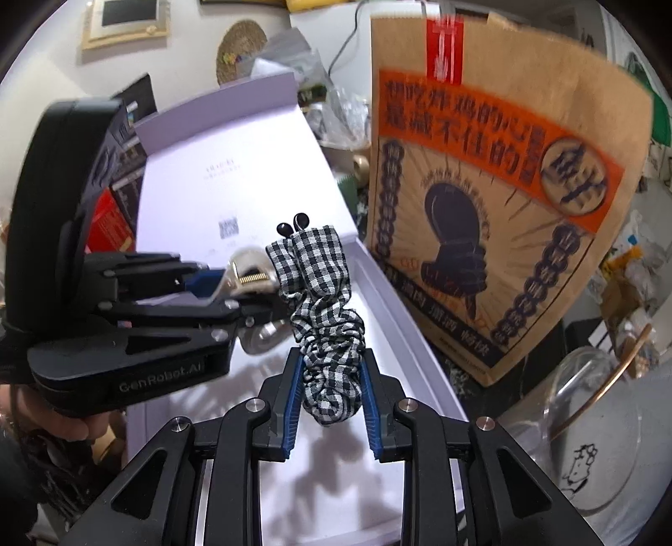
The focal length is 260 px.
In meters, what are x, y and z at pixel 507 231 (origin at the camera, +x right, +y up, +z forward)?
(0.092, 0.029, 0.110)

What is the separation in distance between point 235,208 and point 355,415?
21.1 cm

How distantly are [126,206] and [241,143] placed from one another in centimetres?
21.5

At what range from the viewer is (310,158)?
250mm

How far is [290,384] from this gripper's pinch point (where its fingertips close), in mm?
44

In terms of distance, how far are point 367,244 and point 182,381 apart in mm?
175

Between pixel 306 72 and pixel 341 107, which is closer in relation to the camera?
pixel 341 107

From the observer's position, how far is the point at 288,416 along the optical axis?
0.07 metres

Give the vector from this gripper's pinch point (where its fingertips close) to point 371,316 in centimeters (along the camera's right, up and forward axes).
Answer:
(3.6, 1.0, 10.5)

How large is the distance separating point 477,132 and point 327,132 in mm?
283

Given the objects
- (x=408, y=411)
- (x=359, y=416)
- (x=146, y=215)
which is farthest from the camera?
(x=146, y=215)

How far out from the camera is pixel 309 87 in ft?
1.30

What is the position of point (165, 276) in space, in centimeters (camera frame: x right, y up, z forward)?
(-9.9, 0.6, 13.2)

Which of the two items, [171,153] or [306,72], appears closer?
[171,153]

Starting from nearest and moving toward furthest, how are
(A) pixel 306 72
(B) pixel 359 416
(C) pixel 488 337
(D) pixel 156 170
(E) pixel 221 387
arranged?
1. (C) pixel 488 337
2. (B) pixel 359 416
3. (E) pixel 221 387
4. (D) pixel 156 170
5. (A) pixel 306 72

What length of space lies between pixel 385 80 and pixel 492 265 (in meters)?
0.12

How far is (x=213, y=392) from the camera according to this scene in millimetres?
198

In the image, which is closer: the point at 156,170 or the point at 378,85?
the point at 378,85

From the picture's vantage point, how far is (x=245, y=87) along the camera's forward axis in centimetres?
24.1

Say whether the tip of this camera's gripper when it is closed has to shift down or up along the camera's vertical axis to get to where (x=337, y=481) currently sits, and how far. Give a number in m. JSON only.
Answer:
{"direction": "down", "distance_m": 0.101}

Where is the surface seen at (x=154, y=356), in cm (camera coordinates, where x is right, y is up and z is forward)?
(-5.8, -2.3, 6.9)

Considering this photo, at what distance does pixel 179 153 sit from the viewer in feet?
0.84

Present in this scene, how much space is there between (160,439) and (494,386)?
0.753 ft

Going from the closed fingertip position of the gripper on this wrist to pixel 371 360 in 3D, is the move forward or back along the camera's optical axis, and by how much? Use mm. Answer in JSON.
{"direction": "back", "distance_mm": 27}

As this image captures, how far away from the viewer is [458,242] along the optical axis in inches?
5.58

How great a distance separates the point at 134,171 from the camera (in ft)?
0.87

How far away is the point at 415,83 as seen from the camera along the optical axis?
0.10 meters
